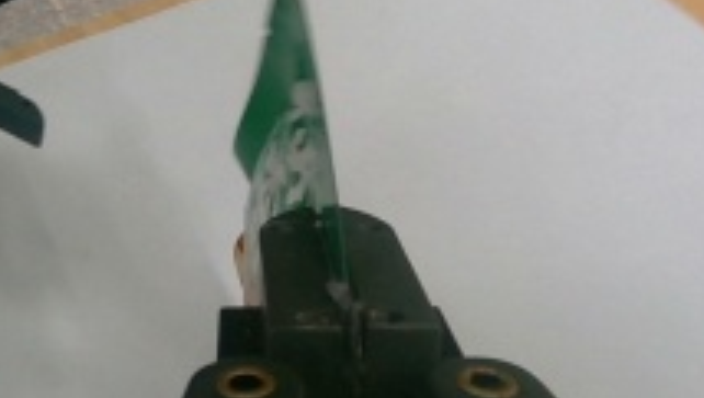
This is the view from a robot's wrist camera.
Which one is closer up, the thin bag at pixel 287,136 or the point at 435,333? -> point at 435,333
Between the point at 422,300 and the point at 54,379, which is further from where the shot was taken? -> point at 54,379
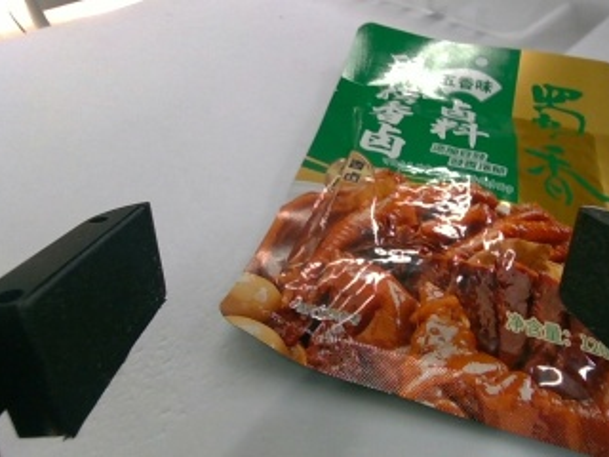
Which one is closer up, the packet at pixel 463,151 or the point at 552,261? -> point at 552,261
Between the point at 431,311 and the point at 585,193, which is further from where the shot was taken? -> point at 585,193
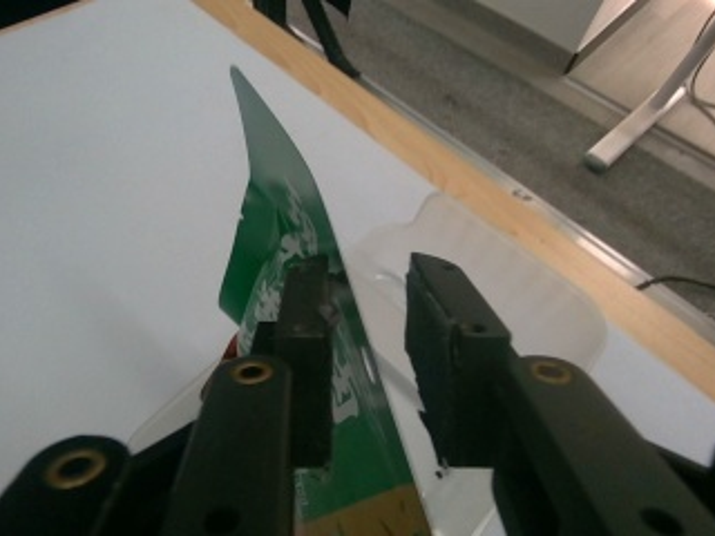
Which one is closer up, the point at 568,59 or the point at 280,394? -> point at 280,394
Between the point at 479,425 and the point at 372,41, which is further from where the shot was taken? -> point at 372,41
